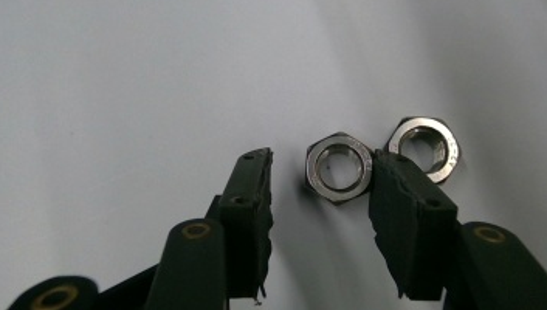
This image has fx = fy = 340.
Of the two, pixel 78,58 and pixel 532,177, the farther is pixel 78,58.
